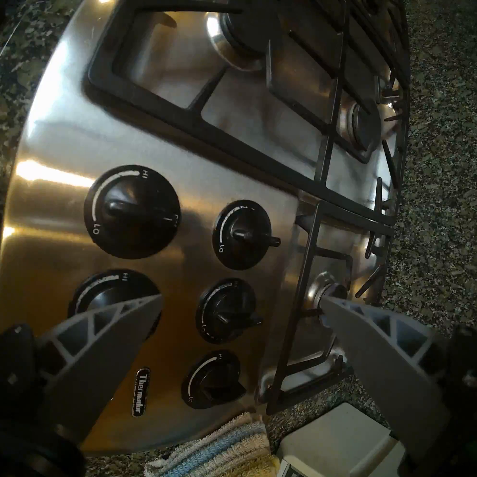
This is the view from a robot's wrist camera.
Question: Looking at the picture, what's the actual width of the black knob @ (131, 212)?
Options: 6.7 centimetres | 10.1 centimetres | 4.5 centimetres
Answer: 6.7 centimetres

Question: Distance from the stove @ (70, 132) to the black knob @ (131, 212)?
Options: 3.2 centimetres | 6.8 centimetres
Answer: 6.8 centimetres

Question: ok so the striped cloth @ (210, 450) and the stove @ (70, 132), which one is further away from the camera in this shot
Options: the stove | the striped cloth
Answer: the striped cloth

